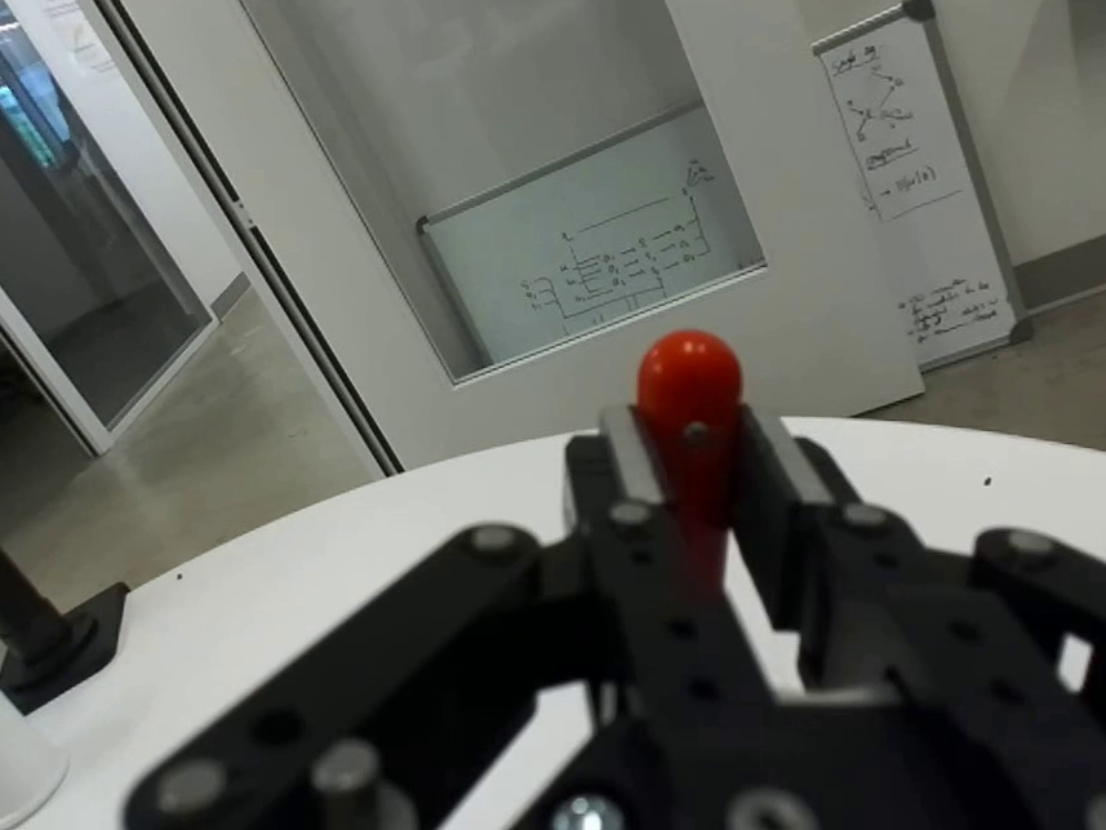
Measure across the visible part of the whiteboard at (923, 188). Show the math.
True size ≈ 61.8 cm
Edge pixels: (871, 18), (973, 353)
Size in pixels = sqrt((973 - 871)^2 + (353 - 18)^2) = 350 px
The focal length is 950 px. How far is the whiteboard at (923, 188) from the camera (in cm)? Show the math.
Distance from the camera = focal length * true size / size in pixels = 950 * 61.8 / 350 = 167.7 cm
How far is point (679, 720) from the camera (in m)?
0.085
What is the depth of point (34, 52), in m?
3.996
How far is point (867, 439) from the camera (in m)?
0.387
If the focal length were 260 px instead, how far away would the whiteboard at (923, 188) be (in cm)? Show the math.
Distance from the camera = focal length * true size / size in pixels = 260 * 61.8 / 350 = 45.9 cm
